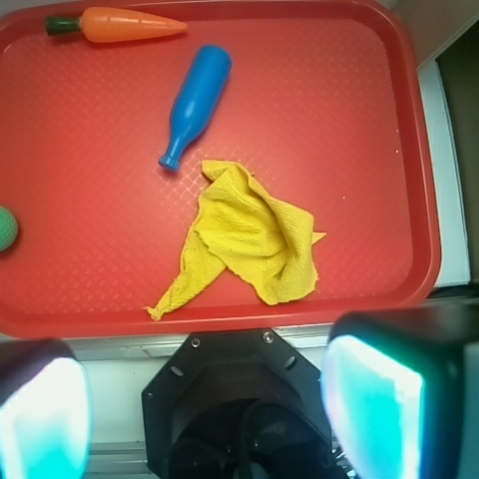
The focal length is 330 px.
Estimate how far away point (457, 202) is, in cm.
31.2
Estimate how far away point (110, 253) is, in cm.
28.8
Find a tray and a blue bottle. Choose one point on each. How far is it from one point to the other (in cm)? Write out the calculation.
Tray: pixel (87, 310), depth ≈ 28.6 cm
Blue bottle: pixel (197, 103), depth ≈ 27.4 cm
Difference across the image ≈ 20.1 cm
Depth difference = 28.6 − 27.4 = 1.2 cm
Straight-line distance = √(difference across the image² + depth difference²) = √(20.1² + 1.2²) = 20.1 cm
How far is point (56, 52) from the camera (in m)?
0.300
